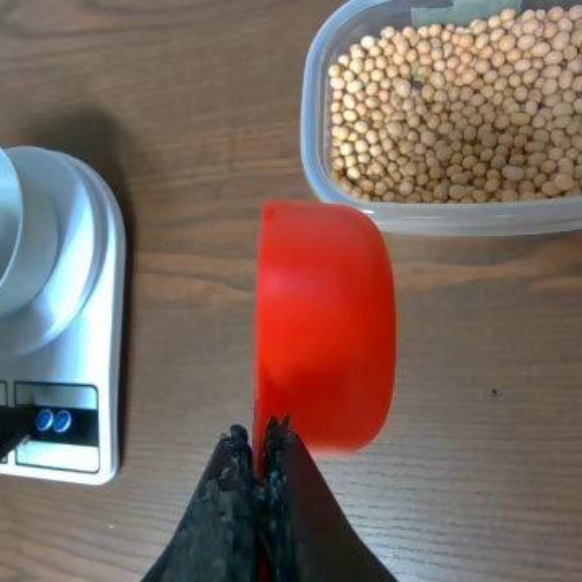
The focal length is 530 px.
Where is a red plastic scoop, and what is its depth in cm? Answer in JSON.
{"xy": [325, 299], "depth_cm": 10.7}
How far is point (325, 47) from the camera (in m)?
0.251
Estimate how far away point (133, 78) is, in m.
0.379
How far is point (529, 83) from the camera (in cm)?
23.8
